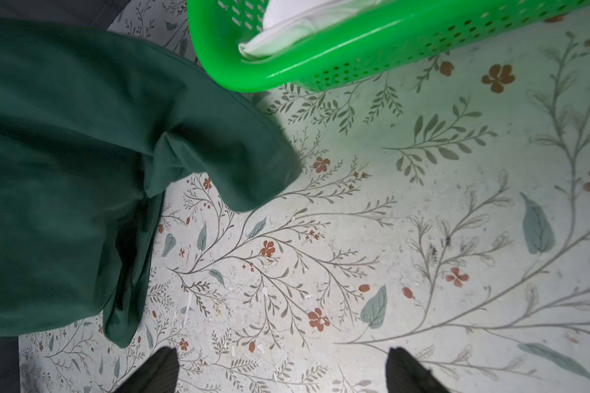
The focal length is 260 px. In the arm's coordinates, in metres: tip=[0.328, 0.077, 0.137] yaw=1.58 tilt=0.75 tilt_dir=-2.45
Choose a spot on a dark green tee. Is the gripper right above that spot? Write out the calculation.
Dark green tee: at (74, 116)
Where the gripper would land: (361, 296)
Error right in the picture ≈ -0.209 m
Error up in the picture ≈ 0.143 m
Picture right, in the arm's axes = (cos(yaw), sin(yaw)) = (cos(1.58), sin(1.58)) = (-0.009, 1.000)
Picture up, in the arm's axes = (-sin(yaw), cos(yaw)) = (-1.000, -0.009)
Move = error right × picture right + error up × picture up = -0.209 × (-0.009, 1.000) + 0.143 × (-1.000, -0.009) = (-0.141, -0.210) m
Target = tip + move = (0.328, 0.077) + (-0.141, -0.210) = (0.187, -0.133) m
Distance to move = √((-0.141)² + (-0.210)²) = 0.253 m
Lined up (within 0.02 m)? 0.253 ≥ 0.02, so no
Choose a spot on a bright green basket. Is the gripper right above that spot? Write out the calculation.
Bright green basket: at (412, 27)
Where the gripper would land: (361, 296)
Error right in the picture ≈ 0.048 m
Error up in the picture ≈ 0.126 m
Picture right, in the arm's axes = (cos(yaw), sin(yaw)) = (cos(1.58), sin(1.58)) = (-0.009, 1.000)
Picture up, in the arm's axes = (-sin(yaw), cos(yaw)) = (-1.000, -0.009)
Move = error right × picture right + error up × picture up = 0.048 × (-0.009, 1.000) + 0.126 × (-1.000, -0.009) = (-0.126, 0.047) m
Target = tip + move = (0.328, 0.077) + (-0.126, 0.047) = (0.202, 0.124) m
Distance to move = √((-0.126)² + 0.047²) = 0.134 m
Lined up (within 0.02 m)? 0.134 ≥ 0.02, so no
